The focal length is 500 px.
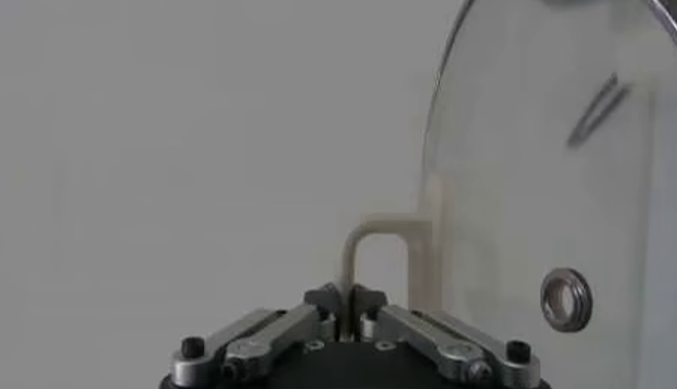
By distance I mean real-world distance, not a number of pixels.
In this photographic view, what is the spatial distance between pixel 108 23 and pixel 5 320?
1.121 ft

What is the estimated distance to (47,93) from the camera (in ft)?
1.67

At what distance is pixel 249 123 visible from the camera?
0.51 meters

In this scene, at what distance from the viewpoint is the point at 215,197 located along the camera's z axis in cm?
51.7

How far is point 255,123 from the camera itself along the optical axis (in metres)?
0.51

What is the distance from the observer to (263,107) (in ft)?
1.68

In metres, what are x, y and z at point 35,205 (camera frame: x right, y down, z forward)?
(-0.328, 0.011, 0.516)

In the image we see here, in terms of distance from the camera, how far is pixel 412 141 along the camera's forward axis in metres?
0.52

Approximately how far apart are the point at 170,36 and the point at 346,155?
0.732 feet

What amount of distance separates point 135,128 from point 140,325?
210mm

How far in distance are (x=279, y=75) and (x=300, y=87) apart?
0.083ft

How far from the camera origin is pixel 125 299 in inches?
20.50

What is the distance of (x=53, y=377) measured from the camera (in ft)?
1.73

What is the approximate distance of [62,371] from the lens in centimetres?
52.5

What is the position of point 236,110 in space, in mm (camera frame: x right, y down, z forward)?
(-108, -88, 512)

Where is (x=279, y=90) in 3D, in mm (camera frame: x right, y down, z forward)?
(-62, -108, 511)

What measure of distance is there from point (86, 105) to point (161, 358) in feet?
0.92

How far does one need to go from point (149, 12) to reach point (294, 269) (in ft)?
1.02
